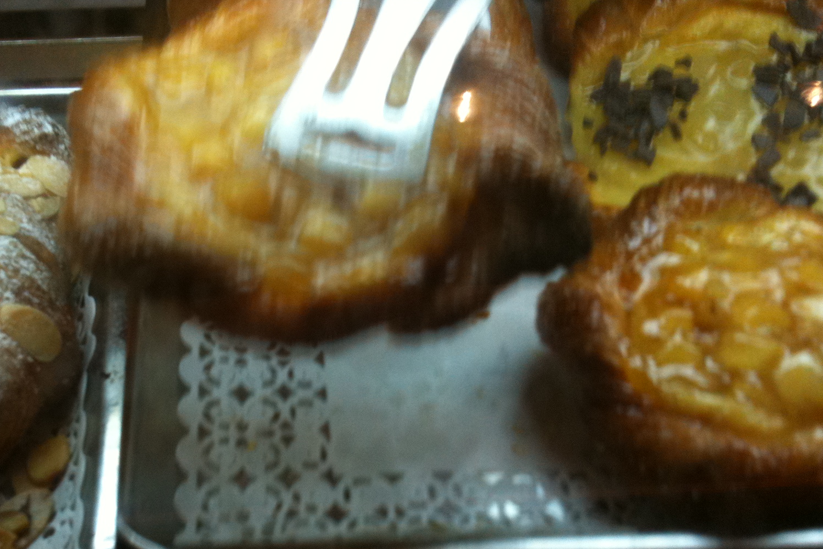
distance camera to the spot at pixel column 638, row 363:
235 millimetres
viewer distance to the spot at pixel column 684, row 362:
233 millimetres
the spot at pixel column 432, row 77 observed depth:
190 millimetres
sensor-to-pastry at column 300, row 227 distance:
191 millimetres
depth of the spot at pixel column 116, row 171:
193 millimetres
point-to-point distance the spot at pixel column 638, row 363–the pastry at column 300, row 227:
94 millimetres
